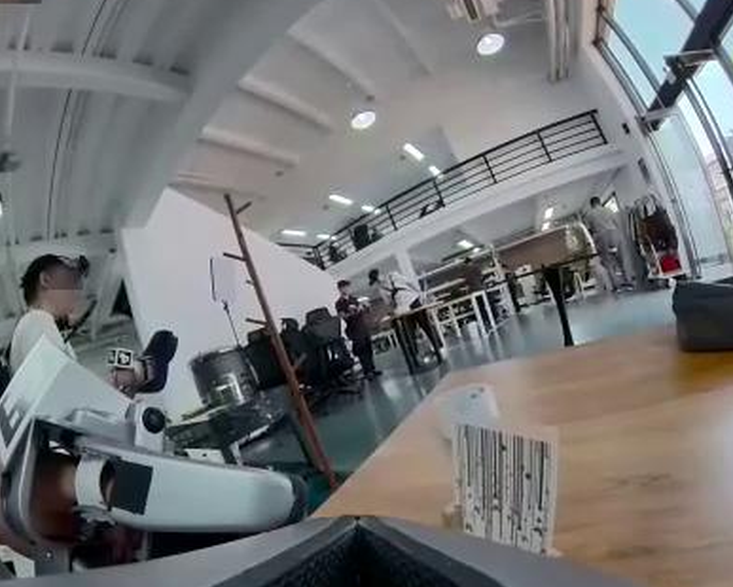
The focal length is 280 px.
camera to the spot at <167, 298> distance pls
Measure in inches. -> 98.0 in
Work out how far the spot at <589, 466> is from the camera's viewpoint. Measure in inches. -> 9.1 in
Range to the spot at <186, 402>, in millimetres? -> 2231 mm
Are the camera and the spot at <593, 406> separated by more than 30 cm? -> yes
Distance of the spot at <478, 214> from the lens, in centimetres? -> 560.9 cm
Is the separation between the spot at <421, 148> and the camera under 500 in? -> yes
